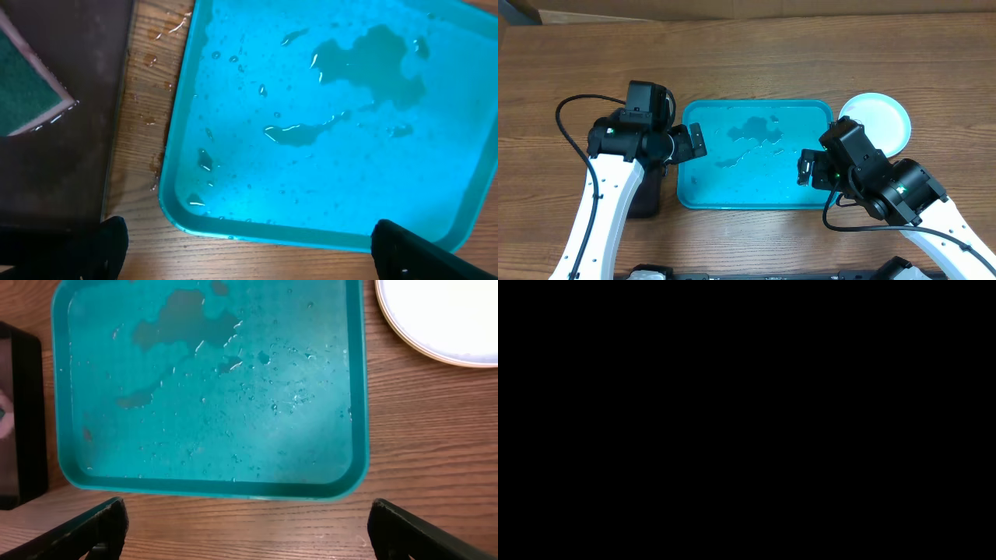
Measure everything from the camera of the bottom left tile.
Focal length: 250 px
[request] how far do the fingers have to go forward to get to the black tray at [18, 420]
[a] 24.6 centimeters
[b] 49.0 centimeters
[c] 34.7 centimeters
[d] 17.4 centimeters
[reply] [a]
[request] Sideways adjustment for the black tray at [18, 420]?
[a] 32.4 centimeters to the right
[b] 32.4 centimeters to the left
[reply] [b]
